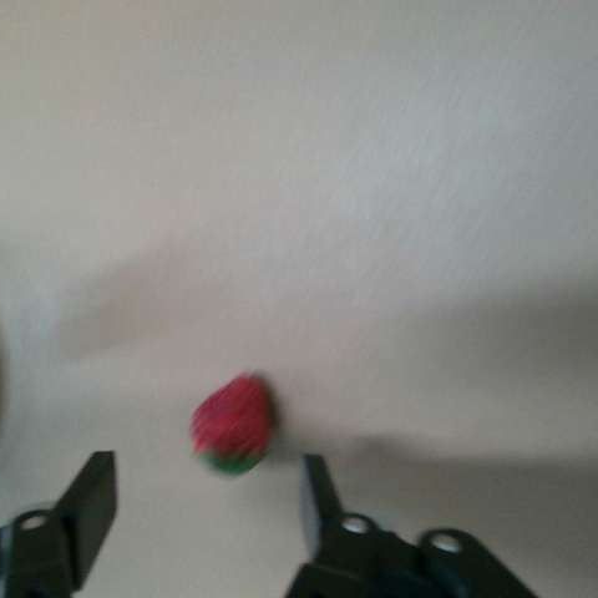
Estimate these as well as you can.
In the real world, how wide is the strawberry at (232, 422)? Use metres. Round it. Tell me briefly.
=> Side to side, the width of the strawberry at (232, 422) is about 0.04 m.
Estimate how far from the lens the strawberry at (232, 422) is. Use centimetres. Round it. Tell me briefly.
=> Measured from the camera, the strawberry at (232, 422) is 18 cm away.
